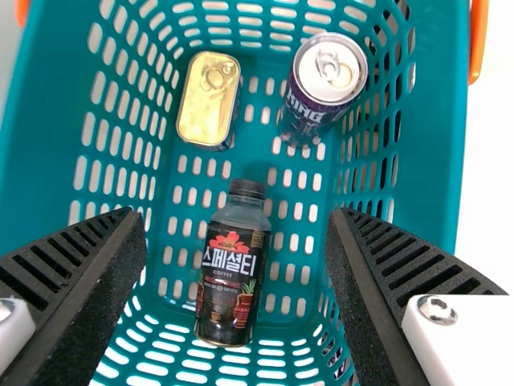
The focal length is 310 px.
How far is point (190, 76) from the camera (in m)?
0.34
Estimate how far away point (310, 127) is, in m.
0.28
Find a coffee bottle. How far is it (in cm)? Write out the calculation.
Pixel: (232, 269)
Edges: (219, 346), (247, 180)
Apparent size = √((247 - 219)² + (346 - 180)²) = 168 px
True size ≈ 16.2 cm
Depth = focal length · true size / apparent size = 310 · 16.2 / 168 = 29.9 cm
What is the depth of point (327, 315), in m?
0.32
